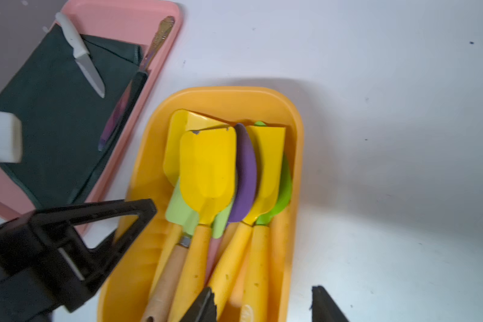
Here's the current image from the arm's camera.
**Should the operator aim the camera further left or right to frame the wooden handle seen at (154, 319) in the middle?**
left

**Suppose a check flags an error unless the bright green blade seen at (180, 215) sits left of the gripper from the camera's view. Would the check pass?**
yes

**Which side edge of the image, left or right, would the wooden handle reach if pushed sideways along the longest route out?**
right

